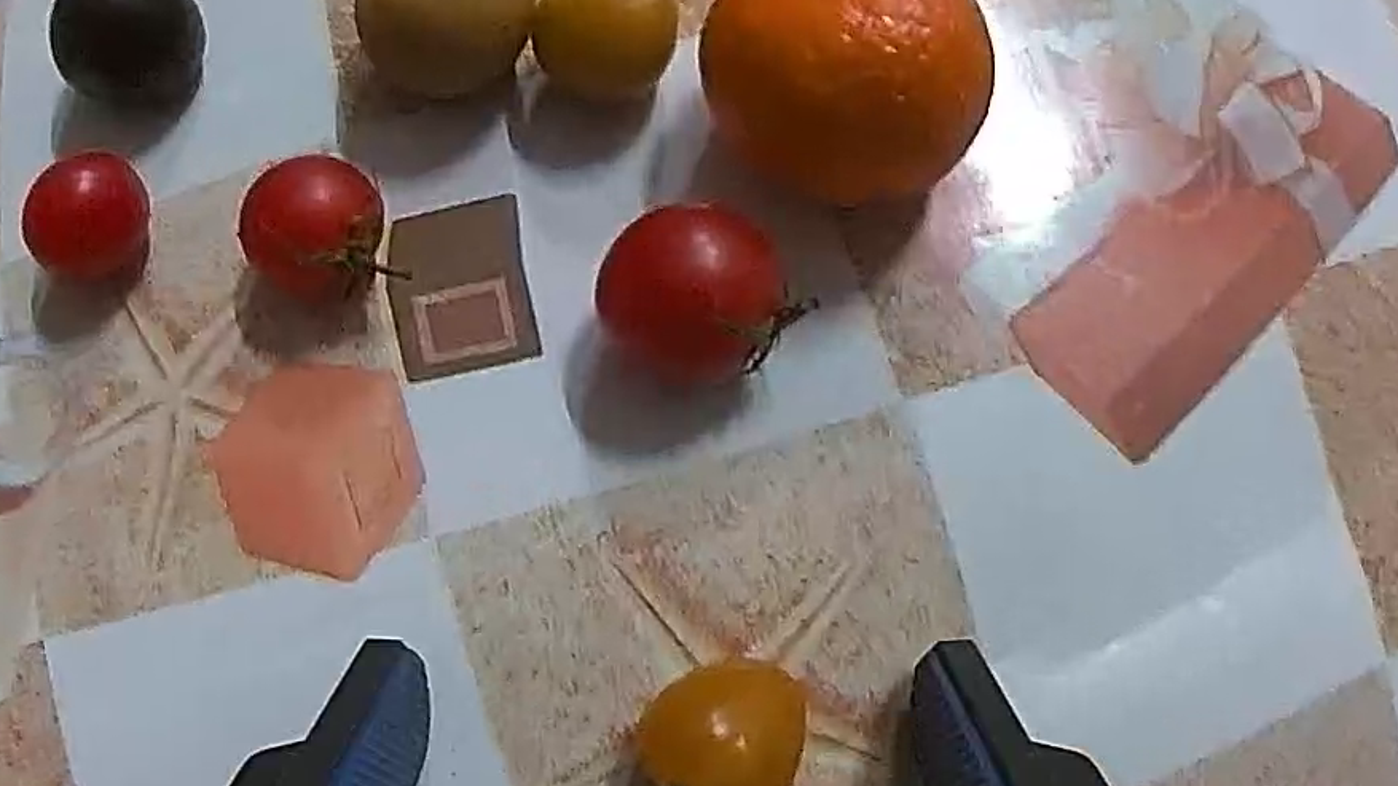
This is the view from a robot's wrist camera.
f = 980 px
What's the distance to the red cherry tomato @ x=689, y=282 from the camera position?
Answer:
Roughly 12 cm
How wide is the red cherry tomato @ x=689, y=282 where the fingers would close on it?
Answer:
Roughly 2 cm
